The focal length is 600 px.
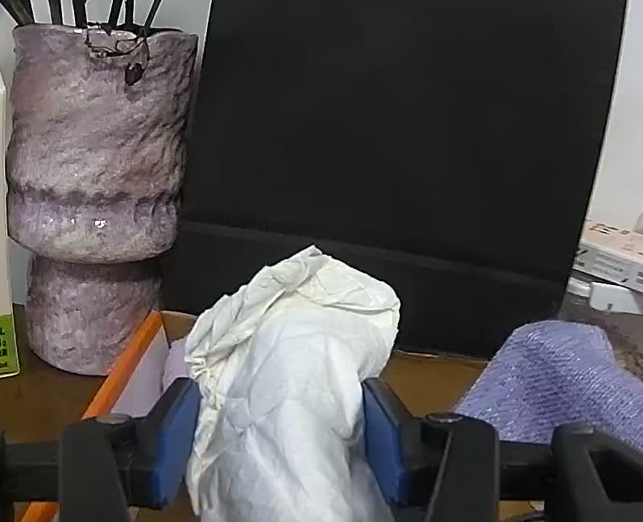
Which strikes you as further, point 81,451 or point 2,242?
point 2,242

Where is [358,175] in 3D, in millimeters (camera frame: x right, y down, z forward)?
(23, -52, 362)

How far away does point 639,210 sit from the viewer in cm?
48.8

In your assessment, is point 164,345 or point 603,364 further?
point 164,345

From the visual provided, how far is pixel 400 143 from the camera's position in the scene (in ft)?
1.165

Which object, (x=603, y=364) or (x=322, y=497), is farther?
(x=603, y=364)

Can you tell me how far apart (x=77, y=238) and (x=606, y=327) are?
0.373 meters

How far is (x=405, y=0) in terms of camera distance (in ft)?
1.077

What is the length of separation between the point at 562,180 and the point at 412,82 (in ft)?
0.368

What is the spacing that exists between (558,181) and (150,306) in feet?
0.947

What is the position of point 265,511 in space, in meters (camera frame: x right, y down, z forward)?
(-0.011, 0.054, 0.121)

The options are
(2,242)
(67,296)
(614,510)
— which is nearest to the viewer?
(614,510)

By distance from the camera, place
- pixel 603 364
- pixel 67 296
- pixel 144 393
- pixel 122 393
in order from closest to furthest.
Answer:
pixel 603 364 < pixel 122 393 < pixel 144 393 < pixel 67 296

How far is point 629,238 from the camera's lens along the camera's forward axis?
42.9cm

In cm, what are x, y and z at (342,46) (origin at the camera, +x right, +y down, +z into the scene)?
(1.4, -12.5, 33.7)

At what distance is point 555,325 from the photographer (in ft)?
0.706

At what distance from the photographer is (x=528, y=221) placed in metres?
0.365

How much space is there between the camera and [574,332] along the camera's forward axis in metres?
0.211

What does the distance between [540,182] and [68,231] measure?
29.5cm

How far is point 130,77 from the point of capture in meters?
0.325

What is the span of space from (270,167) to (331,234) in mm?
56

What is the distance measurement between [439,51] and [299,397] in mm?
262

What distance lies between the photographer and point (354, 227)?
1.220ft
